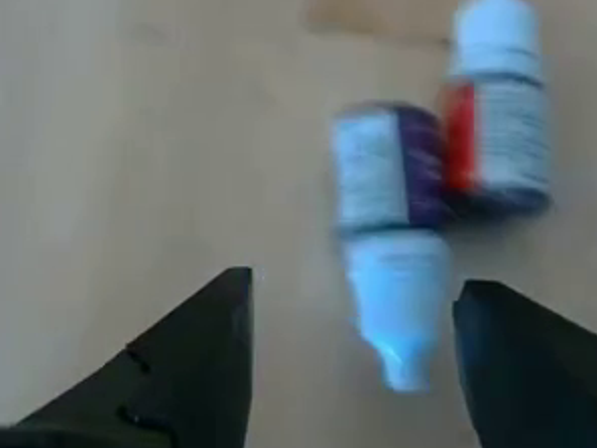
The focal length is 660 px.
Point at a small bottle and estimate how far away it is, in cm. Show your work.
Position in the image: (495, 97)
Opposite edges: (444, 94), (543, 91)
Apparent size = √((543 − 444)² + (94 − 91)²) = 99 px
Physical size ≈ 1.8 cm
Distance from the camera = focal length × physical size / apparent size = 660 × 1.8 / 99 = 12.0 cm
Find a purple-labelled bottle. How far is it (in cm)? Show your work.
Position in the image: (388, 140)
Opposite edges: (384, 104), (393, 229)
Apparent size = √((393 − 384)² + (229 − 104)²) = 125 px
Physical size ≈ 2.2 cm
Distance from the camera = focal length × physical size / apparent size = 660 × 2.2 / 125 = 11.6 cm
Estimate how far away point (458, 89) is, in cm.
11.8
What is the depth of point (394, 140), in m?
0.113
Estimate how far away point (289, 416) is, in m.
0.118
